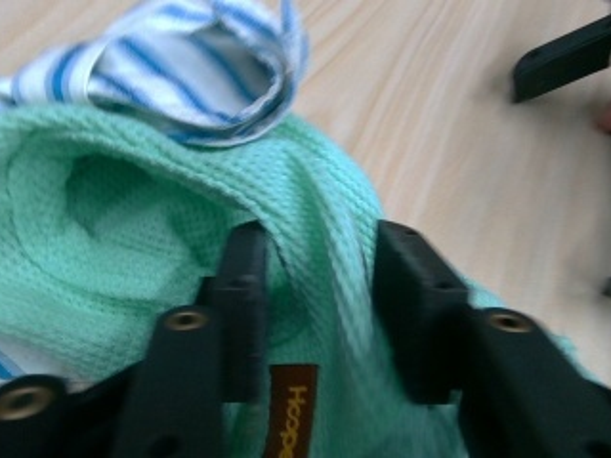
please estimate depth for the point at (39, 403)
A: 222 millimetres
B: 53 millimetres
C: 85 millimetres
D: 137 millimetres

B

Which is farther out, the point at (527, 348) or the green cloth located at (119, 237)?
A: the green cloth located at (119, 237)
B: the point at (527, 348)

A

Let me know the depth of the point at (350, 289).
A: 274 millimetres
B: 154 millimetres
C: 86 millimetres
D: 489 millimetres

C

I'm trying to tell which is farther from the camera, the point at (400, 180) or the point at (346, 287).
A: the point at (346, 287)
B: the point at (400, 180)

B

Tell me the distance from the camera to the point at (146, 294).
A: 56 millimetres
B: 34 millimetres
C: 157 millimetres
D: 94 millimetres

D

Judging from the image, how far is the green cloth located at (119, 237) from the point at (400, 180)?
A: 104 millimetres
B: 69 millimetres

A

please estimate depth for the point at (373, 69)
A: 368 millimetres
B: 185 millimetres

B

